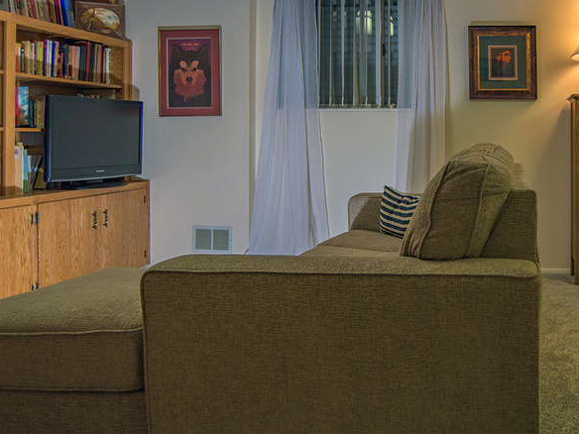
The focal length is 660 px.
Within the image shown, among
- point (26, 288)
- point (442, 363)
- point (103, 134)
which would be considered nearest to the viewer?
point (442, 363)

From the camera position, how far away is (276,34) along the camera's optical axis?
4965 mm

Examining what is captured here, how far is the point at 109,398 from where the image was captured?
1650mm

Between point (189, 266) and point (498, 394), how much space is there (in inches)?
29.7

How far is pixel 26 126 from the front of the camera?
425 centimetres

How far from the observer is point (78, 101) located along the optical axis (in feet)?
14.3

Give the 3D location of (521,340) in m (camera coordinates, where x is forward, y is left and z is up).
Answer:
(1.38, -0.50, -0.27)

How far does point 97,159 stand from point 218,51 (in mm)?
1191

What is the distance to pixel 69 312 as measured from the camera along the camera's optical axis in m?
1.75

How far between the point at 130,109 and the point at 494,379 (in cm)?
393

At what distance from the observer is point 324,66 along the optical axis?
197 inches

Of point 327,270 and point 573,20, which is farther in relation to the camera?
point 573,20

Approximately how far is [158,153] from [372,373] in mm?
3915

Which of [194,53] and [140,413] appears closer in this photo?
[140,413]

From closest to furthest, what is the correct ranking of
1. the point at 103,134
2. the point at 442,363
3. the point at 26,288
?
1. the point at 442,363
2. the point at 26,288
3. the point at 103,134

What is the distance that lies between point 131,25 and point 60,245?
1883 millimetres

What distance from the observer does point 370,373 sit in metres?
1.47

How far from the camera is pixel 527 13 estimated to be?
4.73 meters

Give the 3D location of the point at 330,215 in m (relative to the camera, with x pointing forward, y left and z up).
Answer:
(5.14, -0.33, 0.01)

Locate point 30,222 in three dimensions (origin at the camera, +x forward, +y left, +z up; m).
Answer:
(3.84, 1.42, -0.03)

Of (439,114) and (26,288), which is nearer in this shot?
(26,288)

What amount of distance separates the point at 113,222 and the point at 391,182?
6.57 ft

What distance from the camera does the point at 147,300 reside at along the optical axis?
1555 mm
